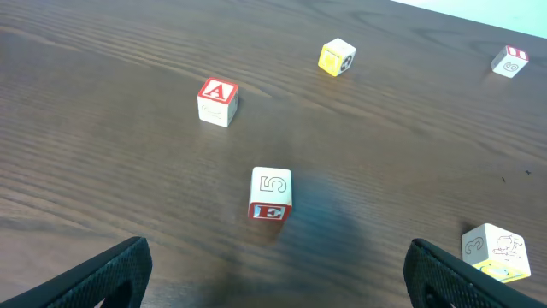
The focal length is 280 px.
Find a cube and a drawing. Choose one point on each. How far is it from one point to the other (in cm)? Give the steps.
Cube: pixel (337, 56), depth ≈ 32.6 cm
Drawing: pixel (477, 242), depth ≈ 21.6 cm
Difference in the image plane ≈ 20.4 cm
Depth difference = 32.6 − 21.6 = 11.0 cm
Total distance = √(difference in the image plane² + depth difference²) = √(20.4² + 11.0²) = 23.2 cm
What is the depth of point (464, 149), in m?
0.30
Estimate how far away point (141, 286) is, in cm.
9.1
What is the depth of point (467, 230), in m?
0.24
